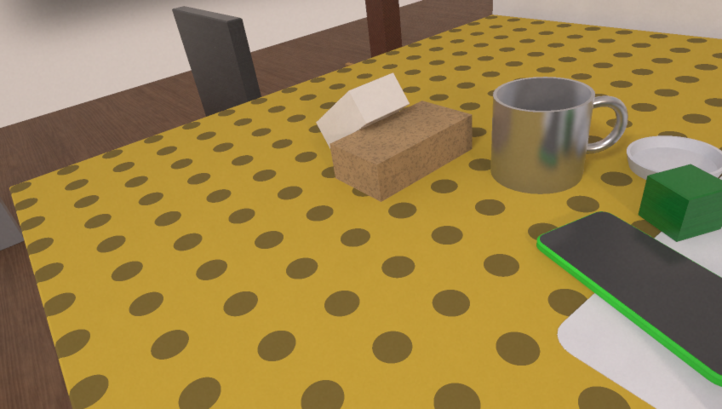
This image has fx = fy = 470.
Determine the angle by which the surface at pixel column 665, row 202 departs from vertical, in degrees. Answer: 0
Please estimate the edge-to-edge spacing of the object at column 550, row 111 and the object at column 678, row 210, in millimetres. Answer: 63
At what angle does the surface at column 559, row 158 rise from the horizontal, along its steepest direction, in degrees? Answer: 90
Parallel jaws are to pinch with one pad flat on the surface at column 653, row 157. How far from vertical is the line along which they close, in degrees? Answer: 0
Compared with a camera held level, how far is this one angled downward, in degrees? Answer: 33
